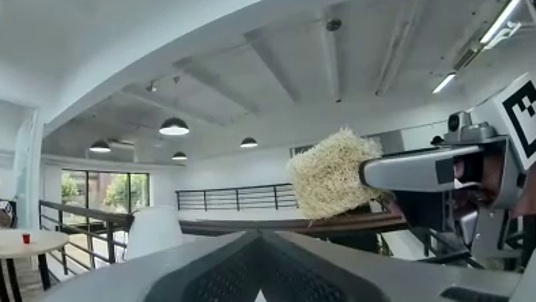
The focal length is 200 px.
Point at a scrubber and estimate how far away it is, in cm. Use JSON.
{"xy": [336, 172], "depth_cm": 17.9}
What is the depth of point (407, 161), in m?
0.143
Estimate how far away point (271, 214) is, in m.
6.515
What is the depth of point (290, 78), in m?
5.166
